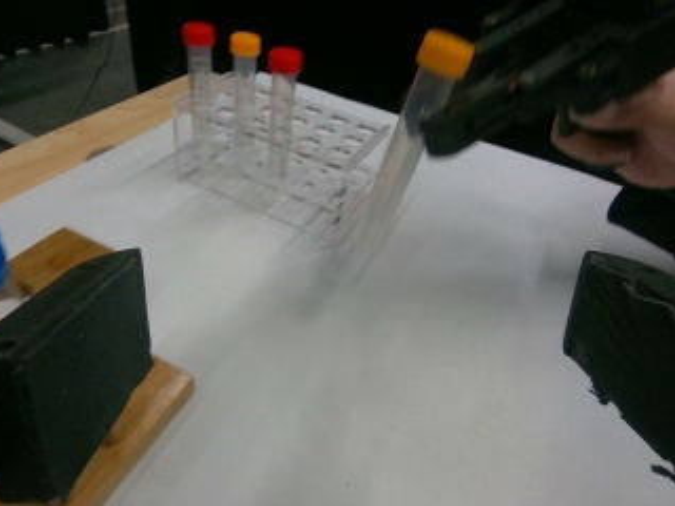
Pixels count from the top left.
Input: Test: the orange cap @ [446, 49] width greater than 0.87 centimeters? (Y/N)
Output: Y
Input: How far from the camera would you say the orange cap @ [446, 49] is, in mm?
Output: 182 millimeters
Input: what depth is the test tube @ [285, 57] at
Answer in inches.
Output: 11.6 inches
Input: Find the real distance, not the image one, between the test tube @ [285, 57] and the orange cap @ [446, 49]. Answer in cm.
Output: 14.1 centimeters
